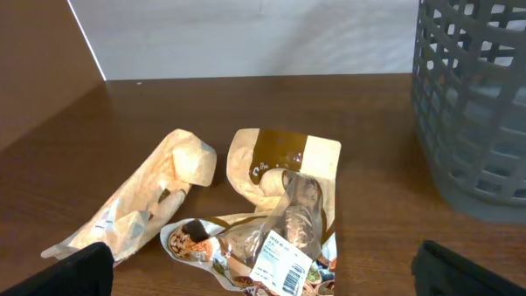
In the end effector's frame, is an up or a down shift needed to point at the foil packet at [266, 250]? down
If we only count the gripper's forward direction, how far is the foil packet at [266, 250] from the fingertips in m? 0.09 m
